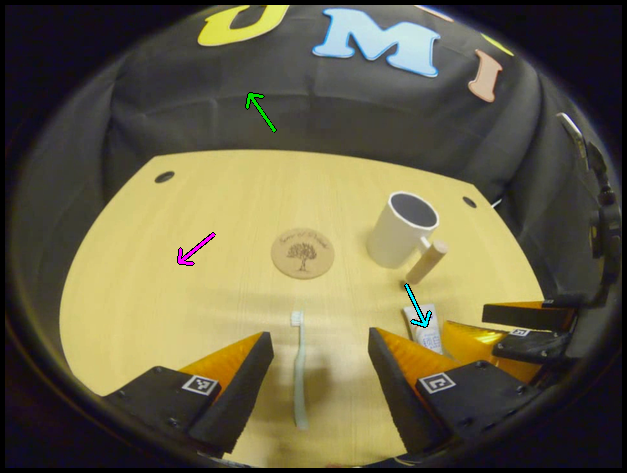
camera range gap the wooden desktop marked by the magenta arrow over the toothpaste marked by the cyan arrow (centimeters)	6.6
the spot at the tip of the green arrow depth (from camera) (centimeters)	51.7
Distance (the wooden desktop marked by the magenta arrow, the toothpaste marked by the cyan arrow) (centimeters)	39.7
